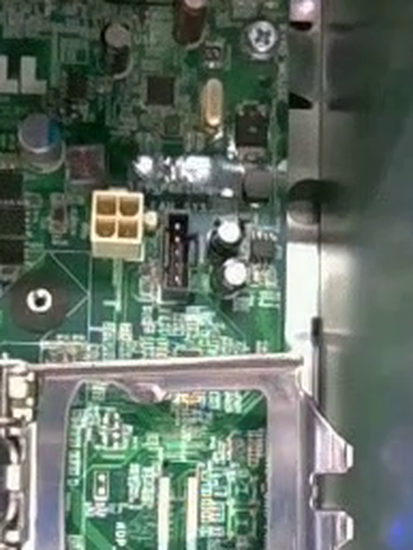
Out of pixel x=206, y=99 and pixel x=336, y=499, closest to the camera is pixel x=336, y=499.
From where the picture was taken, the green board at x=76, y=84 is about 18.1 centimeters away.
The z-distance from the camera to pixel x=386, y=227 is 13.8 centimeters.
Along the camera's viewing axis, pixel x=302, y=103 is 19.2 centimeters out.
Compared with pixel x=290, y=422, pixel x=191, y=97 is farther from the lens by 3.7 centimeters.
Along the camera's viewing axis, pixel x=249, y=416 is 17.0 centimeters out.
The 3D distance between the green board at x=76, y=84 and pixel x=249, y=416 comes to 7.6 centimeters.
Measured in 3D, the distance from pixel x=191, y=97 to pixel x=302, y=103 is 2.5 centimeters.
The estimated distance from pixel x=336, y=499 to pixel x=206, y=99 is 8.6 centimeters.
